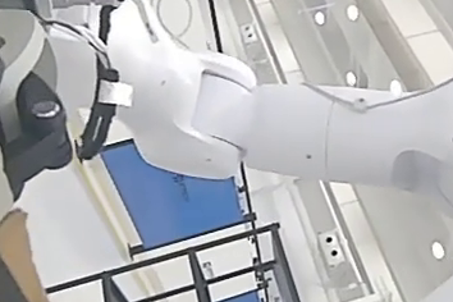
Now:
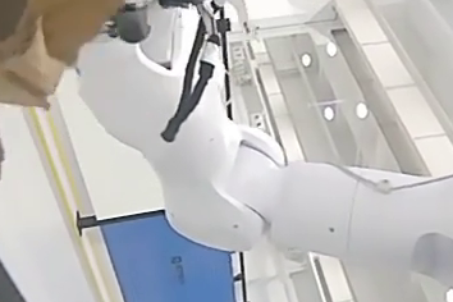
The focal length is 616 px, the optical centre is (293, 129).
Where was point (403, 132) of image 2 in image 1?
[395, 31]
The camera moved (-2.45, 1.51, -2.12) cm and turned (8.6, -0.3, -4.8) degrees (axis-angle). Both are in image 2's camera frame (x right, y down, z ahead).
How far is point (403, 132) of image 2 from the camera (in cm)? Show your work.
Same point in image 1: (395, 31)
Lens distortion: small
With the camera's turn undone = (395, 31) rotated by (-8.6, 0.3, 4.8) degrees = (401, 133)
Disparity in x = 401 − 403 = -2 px, too small to triangulate
Depth ≈ 609.0 cm
